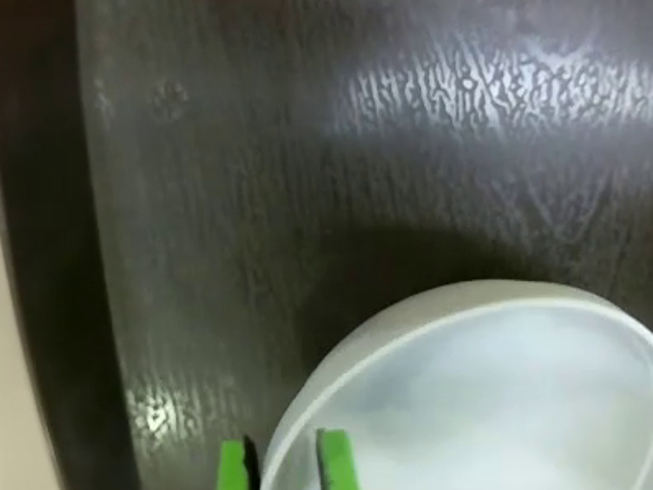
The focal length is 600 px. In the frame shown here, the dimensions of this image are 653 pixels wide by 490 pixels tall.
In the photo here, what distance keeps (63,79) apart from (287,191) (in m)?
0.07

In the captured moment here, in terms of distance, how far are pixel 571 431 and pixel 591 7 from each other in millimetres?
123

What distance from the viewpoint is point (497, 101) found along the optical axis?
0.529 ft

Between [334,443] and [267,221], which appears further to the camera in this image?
[267,221]

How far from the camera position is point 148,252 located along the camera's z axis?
0.17 m

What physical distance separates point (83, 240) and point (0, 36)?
6.7 centimetres

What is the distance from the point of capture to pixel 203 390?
0.611 ft

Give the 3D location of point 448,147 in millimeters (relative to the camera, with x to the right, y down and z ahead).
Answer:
(35, -27, 165)

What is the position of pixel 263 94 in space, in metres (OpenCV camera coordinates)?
(-0.016, -0.041, 0.157)

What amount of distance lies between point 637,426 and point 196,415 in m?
0.14

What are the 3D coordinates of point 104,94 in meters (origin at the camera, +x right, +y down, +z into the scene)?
(-0.061, -0.042, 0.155)

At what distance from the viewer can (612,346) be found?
0.15 metres

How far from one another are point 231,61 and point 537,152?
0.09 meters

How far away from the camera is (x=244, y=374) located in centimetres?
18.5

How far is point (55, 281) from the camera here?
0.17m

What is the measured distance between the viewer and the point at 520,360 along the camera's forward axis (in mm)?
159

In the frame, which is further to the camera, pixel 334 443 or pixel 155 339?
pixel 155 339

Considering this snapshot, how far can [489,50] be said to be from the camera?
157 mm

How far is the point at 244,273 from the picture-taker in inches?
6.85

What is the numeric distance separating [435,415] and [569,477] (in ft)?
0.16
